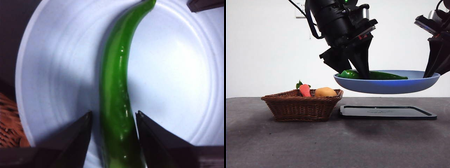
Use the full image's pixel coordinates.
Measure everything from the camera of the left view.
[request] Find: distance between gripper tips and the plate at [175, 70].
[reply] Approximately 8.3 cm.
